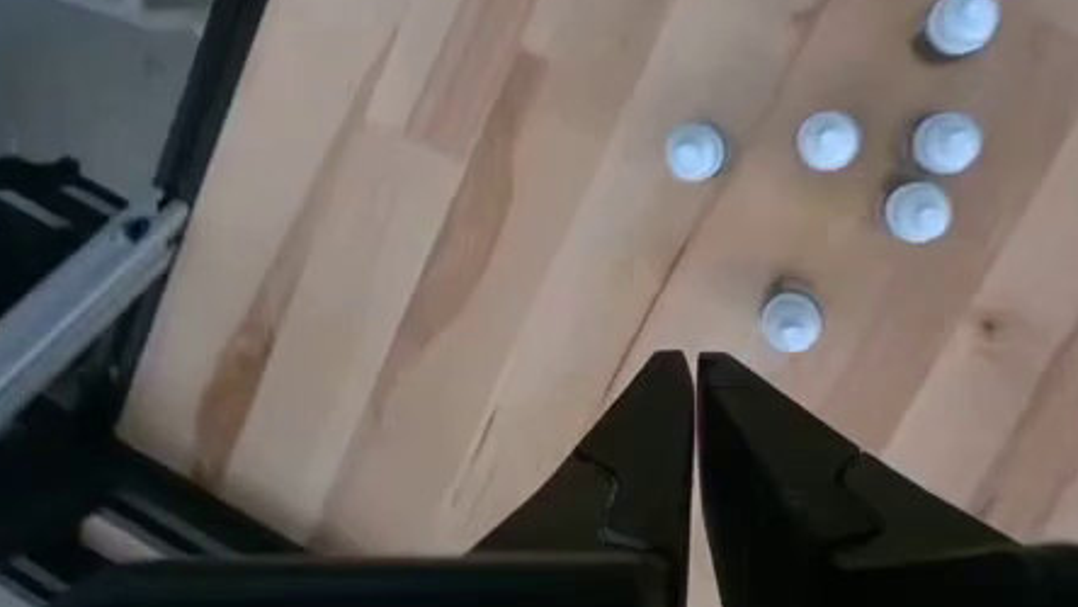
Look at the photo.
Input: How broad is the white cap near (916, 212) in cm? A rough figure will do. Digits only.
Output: 2
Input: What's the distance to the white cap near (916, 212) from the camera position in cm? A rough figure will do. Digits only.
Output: 22
